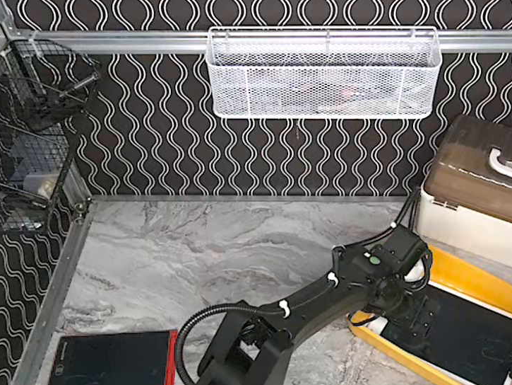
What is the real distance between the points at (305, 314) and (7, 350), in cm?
65.1
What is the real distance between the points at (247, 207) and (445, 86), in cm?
49.9
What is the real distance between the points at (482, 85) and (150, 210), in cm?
76.2
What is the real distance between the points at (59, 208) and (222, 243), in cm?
38.2
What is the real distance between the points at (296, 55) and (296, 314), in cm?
30.3
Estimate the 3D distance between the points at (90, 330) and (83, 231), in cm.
28.3
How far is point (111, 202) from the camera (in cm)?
123.1
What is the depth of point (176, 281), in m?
1.087
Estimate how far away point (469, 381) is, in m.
0.911
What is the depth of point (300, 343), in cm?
65.2
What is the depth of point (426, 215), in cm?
108.0
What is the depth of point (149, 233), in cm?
116.3
